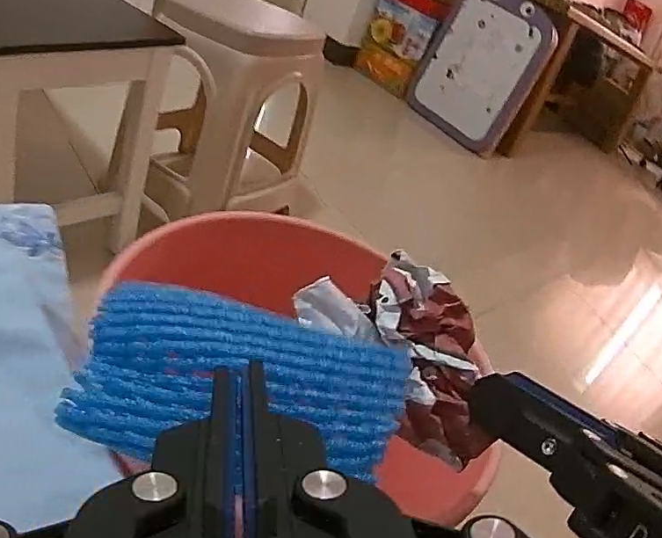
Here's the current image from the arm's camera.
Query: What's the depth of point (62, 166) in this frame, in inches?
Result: The depth is 45.7 inches.
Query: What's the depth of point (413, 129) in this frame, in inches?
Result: The depth is 87.1 inches.
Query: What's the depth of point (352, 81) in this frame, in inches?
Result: The depth is 94.8 inches.
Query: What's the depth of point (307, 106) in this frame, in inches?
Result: The depth is 43.8 inches.
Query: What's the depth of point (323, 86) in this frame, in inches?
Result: The depth is 87.2 inches.
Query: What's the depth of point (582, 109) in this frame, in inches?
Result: The depth is 140.3 inches.
